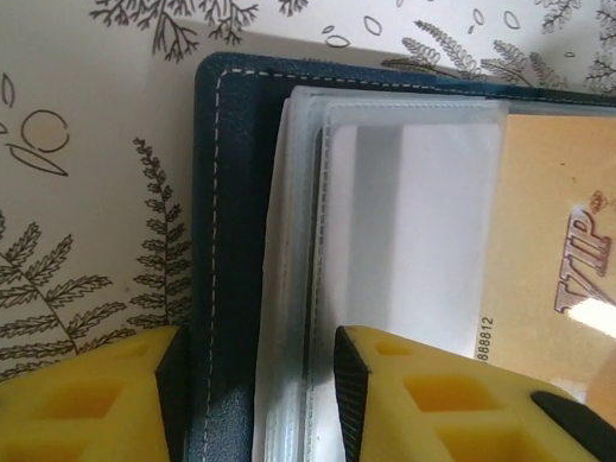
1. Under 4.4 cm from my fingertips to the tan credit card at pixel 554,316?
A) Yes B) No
B
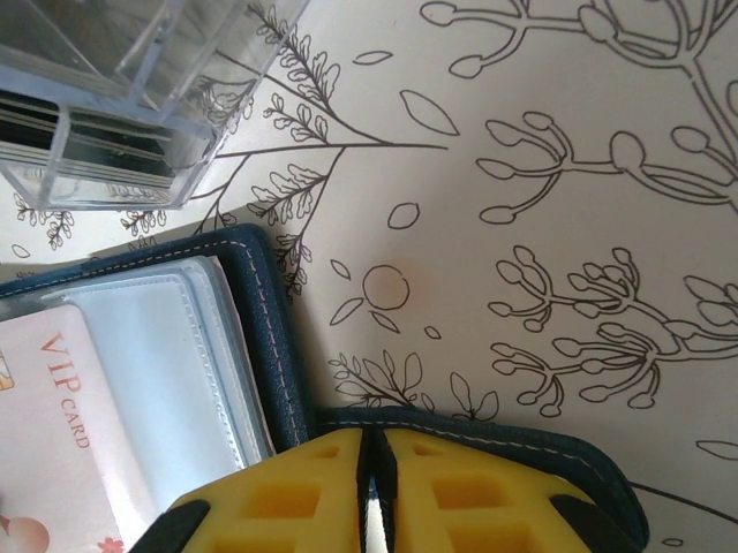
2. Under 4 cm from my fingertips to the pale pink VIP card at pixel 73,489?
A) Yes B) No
B
